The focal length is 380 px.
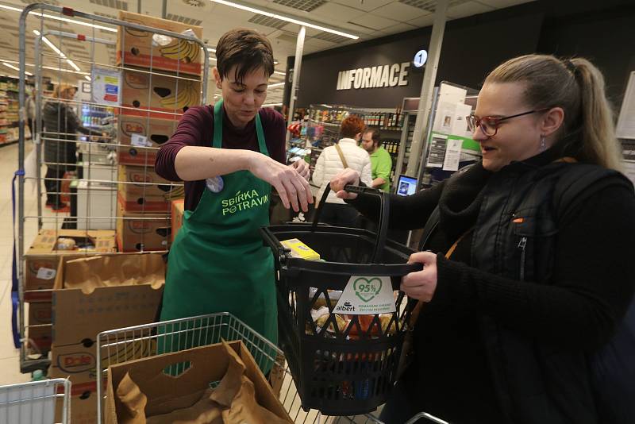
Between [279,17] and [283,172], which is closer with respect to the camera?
[283,172]

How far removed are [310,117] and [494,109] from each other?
242 inches

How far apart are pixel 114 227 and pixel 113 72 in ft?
4.65

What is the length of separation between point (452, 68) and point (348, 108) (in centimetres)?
205

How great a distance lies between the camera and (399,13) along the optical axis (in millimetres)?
7164

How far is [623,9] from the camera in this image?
4.68 metres

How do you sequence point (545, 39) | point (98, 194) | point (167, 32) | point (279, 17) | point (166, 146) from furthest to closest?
point (279, 17)
point (545, 39)
point (98, 194)
point (167, 32)
point (166, 146)

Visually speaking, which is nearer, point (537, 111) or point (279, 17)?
point (537, 111)

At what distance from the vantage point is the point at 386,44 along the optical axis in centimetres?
866

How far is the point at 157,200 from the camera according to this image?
256 cm

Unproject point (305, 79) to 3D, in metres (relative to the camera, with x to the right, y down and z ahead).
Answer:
(-0.36, -4.17, 12.03)

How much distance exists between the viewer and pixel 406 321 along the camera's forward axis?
2.73 feet

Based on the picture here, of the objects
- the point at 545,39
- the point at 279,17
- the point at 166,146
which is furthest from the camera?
the point at 279,17

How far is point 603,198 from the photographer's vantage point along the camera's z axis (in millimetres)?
827

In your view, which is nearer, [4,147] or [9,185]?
[9,185]

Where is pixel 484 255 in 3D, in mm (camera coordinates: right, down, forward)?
(402, 104, 917)

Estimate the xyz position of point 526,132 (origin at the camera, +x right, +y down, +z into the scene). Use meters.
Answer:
(0.54, -0.21, 0.98)

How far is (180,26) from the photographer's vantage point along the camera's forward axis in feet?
8.21

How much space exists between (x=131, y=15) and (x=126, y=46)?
9.0 inches

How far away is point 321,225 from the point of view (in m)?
1.09

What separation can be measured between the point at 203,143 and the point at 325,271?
3.07ft

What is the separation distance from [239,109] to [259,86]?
110mm

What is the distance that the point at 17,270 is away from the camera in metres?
2.17
